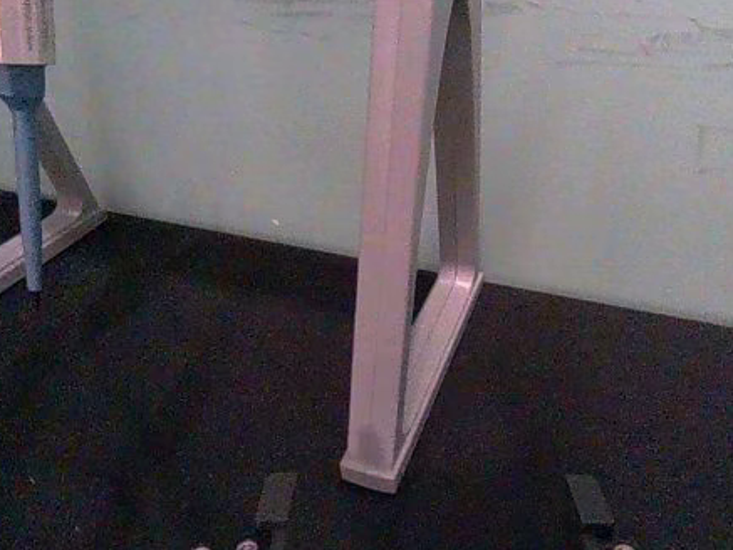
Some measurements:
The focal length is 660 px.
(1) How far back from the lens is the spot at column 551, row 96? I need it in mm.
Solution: 349 mm.
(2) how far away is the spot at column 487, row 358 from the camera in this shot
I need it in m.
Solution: 0.353 m.
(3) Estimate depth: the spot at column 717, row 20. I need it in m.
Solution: 0.304 m.
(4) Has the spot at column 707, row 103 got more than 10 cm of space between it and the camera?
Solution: Yes.
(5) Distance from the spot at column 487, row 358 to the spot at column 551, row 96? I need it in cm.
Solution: 14.4 cm.
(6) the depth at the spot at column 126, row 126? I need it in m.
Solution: 0.463 m.
